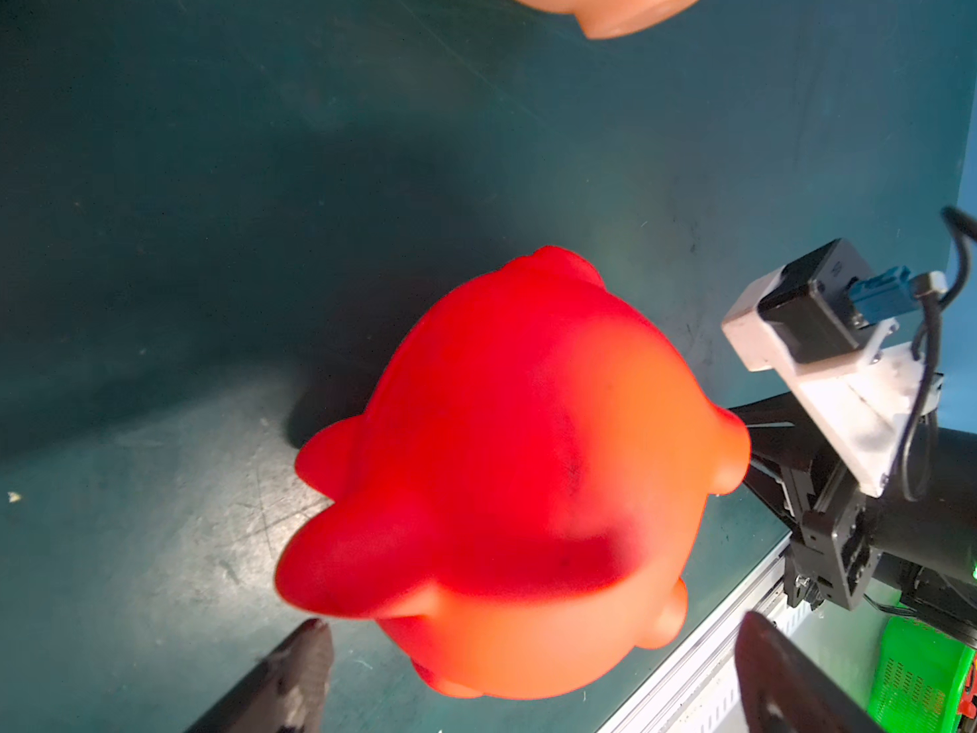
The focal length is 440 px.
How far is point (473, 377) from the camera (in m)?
0.094
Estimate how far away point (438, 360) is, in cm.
9.8
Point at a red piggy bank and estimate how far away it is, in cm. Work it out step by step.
Position in the image: (526, 466)
Endpoints: (397, 643), (670, 345)
Span in the image = sqrt((670 - 397)^2 + (643 - 345)^2) = 404 px
True span ≈ 8.8 cm
Depth = focal length * true span / span in the image = 440 * 8.8 / 404 = 9.6 cm
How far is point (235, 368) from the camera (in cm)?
13.6
